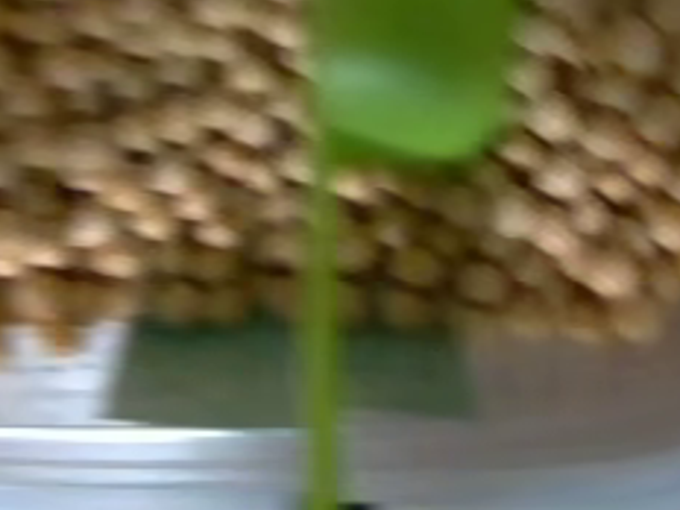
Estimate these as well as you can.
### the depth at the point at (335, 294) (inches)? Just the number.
5.1

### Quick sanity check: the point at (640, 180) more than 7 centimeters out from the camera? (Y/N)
Y

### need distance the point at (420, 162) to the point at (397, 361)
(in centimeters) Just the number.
2.8

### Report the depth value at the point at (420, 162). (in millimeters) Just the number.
122

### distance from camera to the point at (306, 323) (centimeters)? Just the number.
13.6

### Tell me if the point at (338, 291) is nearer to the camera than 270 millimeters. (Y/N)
Y

